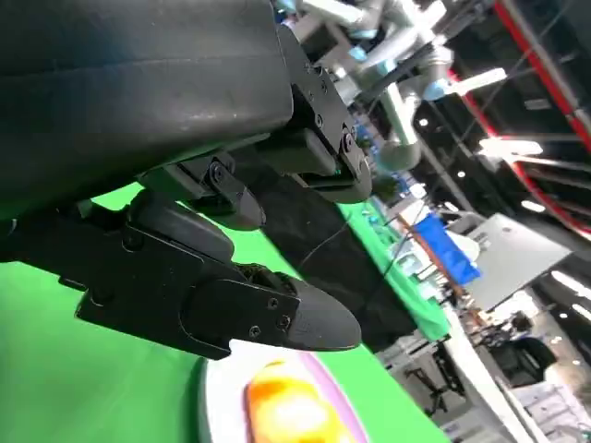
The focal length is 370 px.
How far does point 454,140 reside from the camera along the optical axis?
5.823 metres

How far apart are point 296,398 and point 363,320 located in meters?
0.841

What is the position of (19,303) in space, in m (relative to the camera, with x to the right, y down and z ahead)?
(-0.144, 0.041, 0.185)

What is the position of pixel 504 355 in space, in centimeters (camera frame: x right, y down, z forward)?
(208.7, 136.5, 368.2)

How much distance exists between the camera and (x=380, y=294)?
102.9 cm

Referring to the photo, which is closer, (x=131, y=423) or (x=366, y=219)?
(x=131, y=423)

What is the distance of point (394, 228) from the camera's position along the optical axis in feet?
4.377

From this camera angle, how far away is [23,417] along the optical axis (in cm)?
15.2

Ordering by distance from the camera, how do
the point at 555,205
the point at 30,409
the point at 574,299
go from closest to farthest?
the point at 30,409 < the point at 574,299 < the point at 555,205

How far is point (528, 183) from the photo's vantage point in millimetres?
5770

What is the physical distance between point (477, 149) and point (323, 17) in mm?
4985

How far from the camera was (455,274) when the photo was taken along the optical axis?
1.100 metres

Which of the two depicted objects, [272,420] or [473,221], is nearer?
[272,420]

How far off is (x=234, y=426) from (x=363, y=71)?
60.76 inches

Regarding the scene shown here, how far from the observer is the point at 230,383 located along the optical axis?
26.5 centimetres

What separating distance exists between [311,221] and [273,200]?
0.389 ft

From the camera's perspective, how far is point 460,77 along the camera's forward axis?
528.5cm
